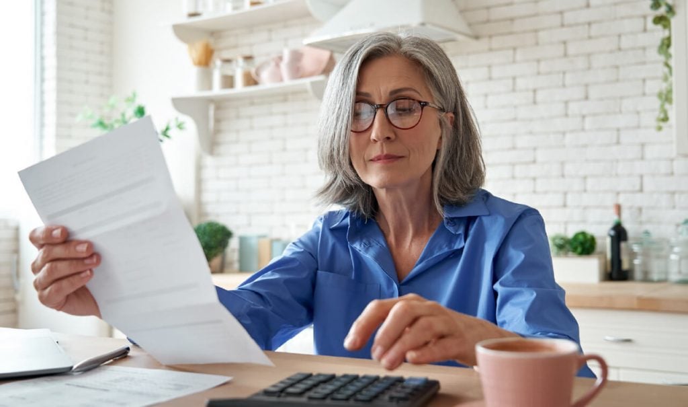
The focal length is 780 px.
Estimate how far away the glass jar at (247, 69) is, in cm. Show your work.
Endpoints: (246, 55), (246, 87)
Physical size ≈ 18.7 cm
Size in the image = 87 - 55 = 32 px
Depth = focal length · physical size / size in the image = 780 · 18.7 / 32 = 455.8 cm
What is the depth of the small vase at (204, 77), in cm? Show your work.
Endpoints: (203, 66), (203, 91)
Physical size ≈ 14.9 cm
Size in the image = 91 - 66 = 25 px
Depth = focal length · physical size / size in the image = 780 · 14.9 / 25 = 464.9 cm
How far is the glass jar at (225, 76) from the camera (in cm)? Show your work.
Endpoints: (223, 58), (223, 89)
Physical size ≈ 18.7 cm
Size in the image = 89 - 58 = 31 px
Depth = focal length · physical size / size in the image = 780 · 18.7 / 31 = 470.5 cm
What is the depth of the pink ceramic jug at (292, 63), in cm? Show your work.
Endpoints: (292, 48), (290, 80)
Physical size ≈ 17.7 cm
Size in the image = √((292 - 290)² + (80 - 48)²) = 32 px
Depth = focal length · physical size / size in the image = 780 · 17.7 / 32 = 431.4 cm
